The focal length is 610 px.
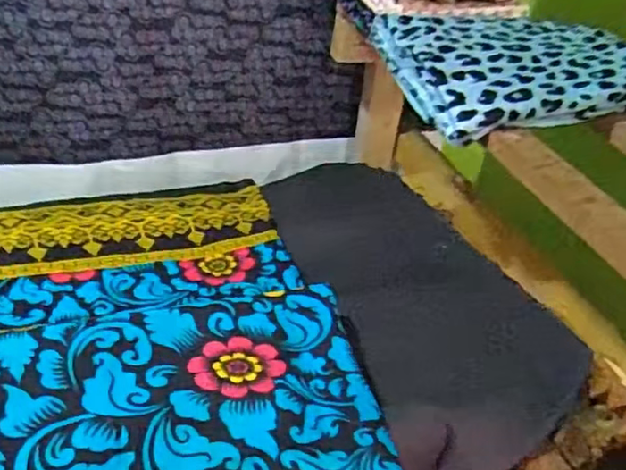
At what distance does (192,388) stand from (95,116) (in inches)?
21.14

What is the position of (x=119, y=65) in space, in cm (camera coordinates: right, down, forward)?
(-27.9, -23.7, 89.6)

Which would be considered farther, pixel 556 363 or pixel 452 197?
pixel 452 197

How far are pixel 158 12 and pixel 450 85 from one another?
0.459 metres

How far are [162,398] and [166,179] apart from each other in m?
0.540

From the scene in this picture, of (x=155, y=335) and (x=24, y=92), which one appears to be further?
(x=24, y=92)

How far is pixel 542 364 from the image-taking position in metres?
0.614

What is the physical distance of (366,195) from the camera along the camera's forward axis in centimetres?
89.9

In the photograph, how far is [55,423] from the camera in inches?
19.68

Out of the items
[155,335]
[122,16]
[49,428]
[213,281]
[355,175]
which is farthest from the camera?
[355,175]

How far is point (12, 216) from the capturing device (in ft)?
2.446

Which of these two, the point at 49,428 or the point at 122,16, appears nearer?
the point at 49,428

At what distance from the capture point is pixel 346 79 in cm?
104.0

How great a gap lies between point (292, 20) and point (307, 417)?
64.2 cm

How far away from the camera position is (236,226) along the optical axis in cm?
80.0

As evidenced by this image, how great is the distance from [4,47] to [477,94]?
62.4 centimetres

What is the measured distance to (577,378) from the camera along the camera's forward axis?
611 millimetres

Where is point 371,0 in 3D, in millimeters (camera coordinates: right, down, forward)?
(66, -271, 774)

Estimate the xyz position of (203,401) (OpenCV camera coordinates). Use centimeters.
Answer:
(-9.9, 15.0, 52.7)

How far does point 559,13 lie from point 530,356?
0.650 meters

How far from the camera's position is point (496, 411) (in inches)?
23.78

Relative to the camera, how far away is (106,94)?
0.909 m

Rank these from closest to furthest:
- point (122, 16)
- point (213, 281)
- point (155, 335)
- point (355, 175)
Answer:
point (155, 335) → point (213, 281) → point (122, 16) → point (355, 175)
